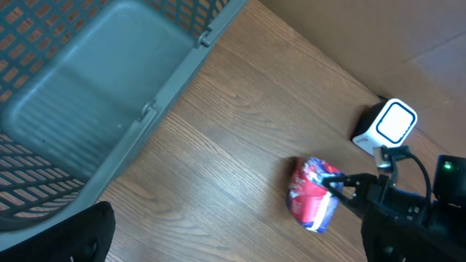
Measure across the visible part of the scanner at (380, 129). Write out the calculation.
Physical size: about 14.7 cm
Opposite edges: (364, 151), (402, 101)
Size in pixels = sqrt((402 - 364)^2 + (151 - 101)^2) = 63 px
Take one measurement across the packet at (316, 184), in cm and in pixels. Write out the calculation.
Physical size: about 13.4 cm
Opposite edges: (303, 226), (324, 161)
Size in pixels = sqrt((324 - 303)^2 + (226 - 161)^2) = 68 px
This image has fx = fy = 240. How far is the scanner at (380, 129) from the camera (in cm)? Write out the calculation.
Distance from the camera = focal length * physical size / size in pixels = 240 * 14.7 / 63 = 56.0 cm
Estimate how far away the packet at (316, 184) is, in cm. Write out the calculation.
Distance from the camera = focal length * physical size / size in pixels = 240 * 13.4 / 68 = 47.3 cm
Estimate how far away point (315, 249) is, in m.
0.528
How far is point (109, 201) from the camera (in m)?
0.451
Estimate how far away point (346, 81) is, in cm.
63.9
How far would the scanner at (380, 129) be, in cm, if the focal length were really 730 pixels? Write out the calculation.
Distance from the camera = focal length * physical size / size in pixels = 730 * 14.7 / 63 = 170.3 cm
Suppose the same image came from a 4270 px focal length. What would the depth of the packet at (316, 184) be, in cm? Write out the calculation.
Distance from the camera = focal length * physical size / size in pixels = 4270 * 13.4 / 68 = 841.4 cm
